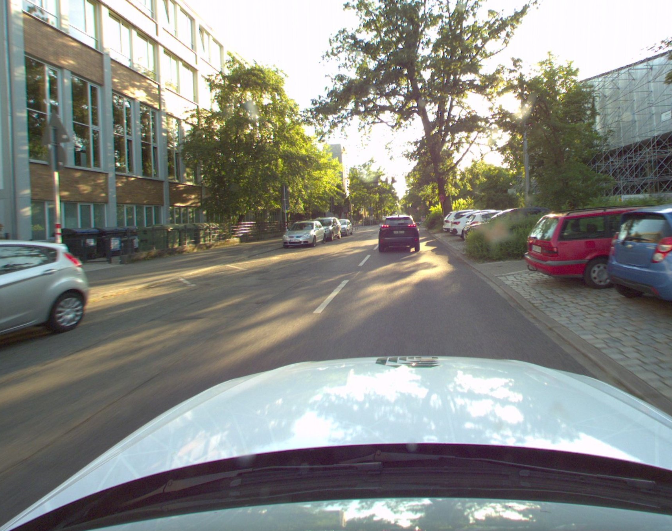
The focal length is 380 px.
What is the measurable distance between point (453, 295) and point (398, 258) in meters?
6.65

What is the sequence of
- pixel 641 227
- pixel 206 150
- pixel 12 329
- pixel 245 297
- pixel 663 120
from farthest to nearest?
1. pixel 663 120
2. pixel 206 150
3. pixel 245 297
4. pixel 12 329
5. pixel 641 227

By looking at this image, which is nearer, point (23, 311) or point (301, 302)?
point (23, 311)

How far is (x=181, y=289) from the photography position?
10.3m

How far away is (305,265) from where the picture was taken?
1317cm

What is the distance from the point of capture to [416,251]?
15.7 m

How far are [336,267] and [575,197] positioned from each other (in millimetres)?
12634

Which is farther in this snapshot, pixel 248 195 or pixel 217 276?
pixel 248 195

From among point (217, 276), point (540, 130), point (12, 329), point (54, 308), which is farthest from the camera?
point (540, 130)

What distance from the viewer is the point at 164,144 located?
2604 centimetres

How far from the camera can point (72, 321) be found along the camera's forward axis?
272 inches

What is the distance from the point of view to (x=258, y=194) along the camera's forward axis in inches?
973

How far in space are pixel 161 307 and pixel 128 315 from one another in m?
0.61

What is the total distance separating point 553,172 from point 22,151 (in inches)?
908

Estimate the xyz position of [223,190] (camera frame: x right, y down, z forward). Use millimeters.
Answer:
(-7463, -5186, 27504)

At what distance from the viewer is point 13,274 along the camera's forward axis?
6.01 metres

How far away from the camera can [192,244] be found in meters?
22.0

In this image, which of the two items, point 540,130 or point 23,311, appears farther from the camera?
point 540,130

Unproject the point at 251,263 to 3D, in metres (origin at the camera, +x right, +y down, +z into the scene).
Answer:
(-3.06, -0.14, 15.38)

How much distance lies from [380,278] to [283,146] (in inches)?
759

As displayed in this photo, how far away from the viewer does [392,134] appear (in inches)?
1200

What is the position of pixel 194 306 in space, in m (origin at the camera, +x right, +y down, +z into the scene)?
(-2.52, 0.69, 7.78)

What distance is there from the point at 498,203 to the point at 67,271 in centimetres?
2736
